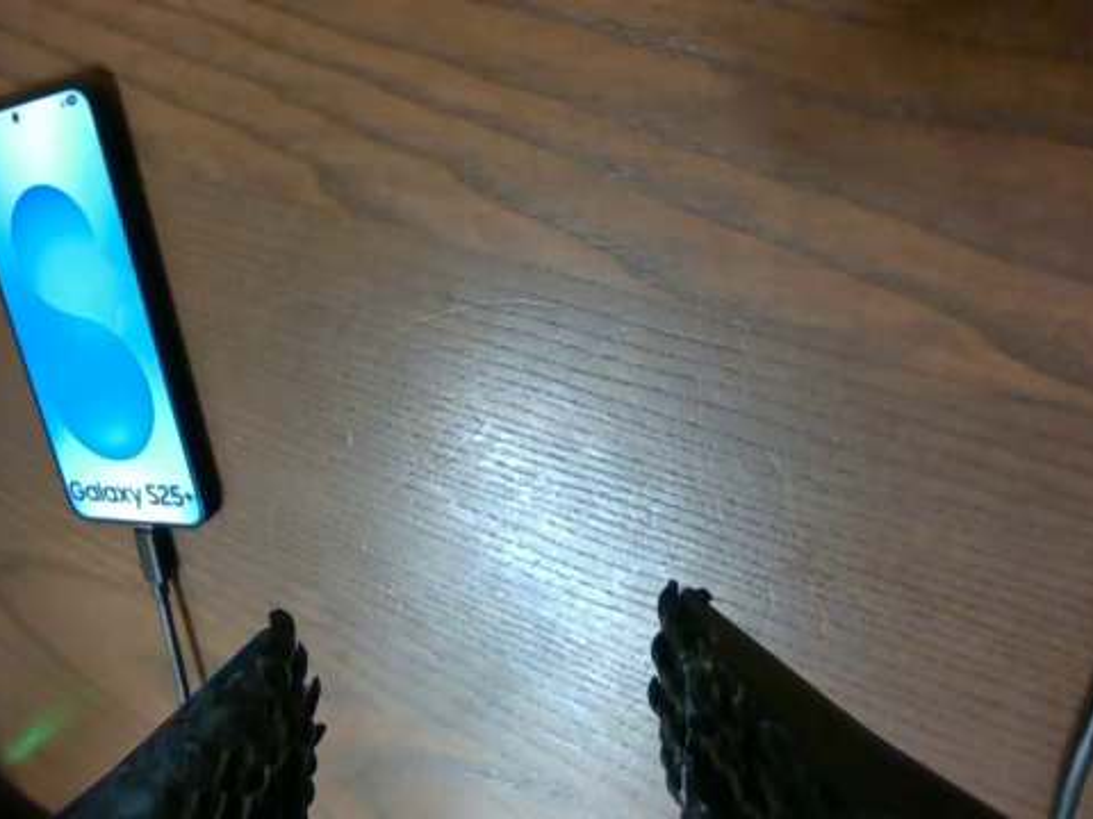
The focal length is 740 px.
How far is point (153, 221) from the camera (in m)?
0.248
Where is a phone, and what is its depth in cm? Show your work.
Position in the image: (42, 144)
Edge pixels: (29, 95), (142, 521)
Apparent size = sqrt((142 - 29)**2 + (521 - 95)**2) = 441 px
True size ~ 15.5 cm
Depth = focal length * true size / apparent size = 740 * 15.5 / 441 = 26.0 cm
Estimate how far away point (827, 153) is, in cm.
16.8
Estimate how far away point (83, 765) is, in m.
0.376
